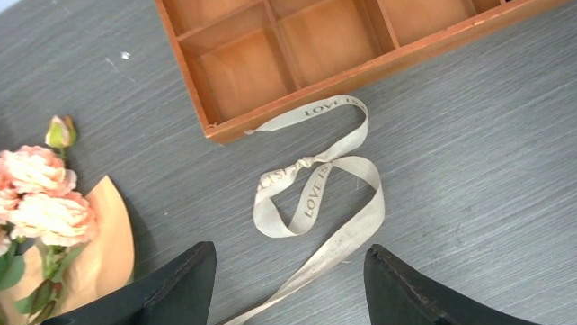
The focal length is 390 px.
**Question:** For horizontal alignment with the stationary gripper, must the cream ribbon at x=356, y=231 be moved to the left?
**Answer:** Yep.

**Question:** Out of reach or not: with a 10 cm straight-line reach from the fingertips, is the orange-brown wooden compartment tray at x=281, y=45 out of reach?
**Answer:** Yep.

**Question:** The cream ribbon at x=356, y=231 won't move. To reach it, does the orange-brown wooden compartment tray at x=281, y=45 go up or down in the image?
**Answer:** down

